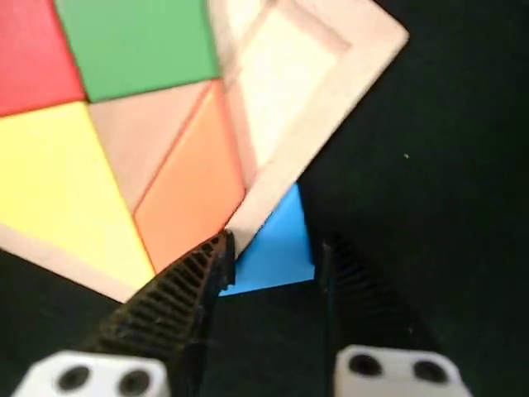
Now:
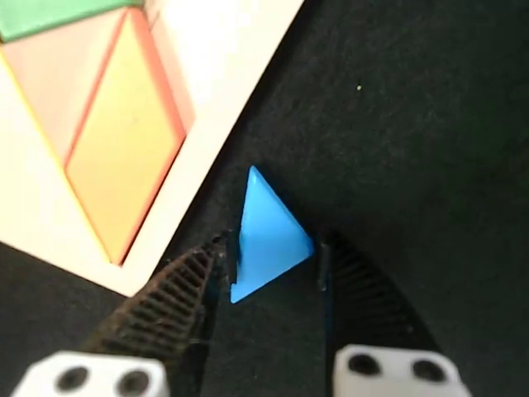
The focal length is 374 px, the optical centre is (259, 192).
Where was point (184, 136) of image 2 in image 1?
[246, 189]
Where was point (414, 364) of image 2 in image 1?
on the gripper
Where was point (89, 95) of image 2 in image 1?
[166, 152]
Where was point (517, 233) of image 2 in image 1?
out of view
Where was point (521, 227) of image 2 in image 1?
out of view
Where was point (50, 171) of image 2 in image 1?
[119, 214]
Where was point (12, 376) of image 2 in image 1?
hidden
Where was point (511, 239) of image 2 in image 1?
out of view
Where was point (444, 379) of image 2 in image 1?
on the gripper
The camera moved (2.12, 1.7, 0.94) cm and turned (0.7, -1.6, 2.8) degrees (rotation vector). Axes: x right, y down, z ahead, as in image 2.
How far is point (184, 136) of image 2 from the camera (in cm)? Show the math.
In image 1: (246, 189)
Lens distortion: small
Without the rotation = (246, 189) rotated by (-0.7, 1.6, -2.8) degrees = (256, 194)
Disparity in x = 256 - 184 = 72 px
Pixels from centre = 256 - 259 = -3 px
Depth = (focal length * move right - pixels from centre * move ahead) / disparity = (374 * 2.12 - (-3) * 0.94) / 72 = (792.88 - (-2.82)) / 72 = 795.7 / 72 = 11.1 cm
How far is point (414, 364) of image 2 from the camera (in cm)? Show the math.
In image 1: it moves with the camera, so can't triangulate
Depth: about 7.6 cm
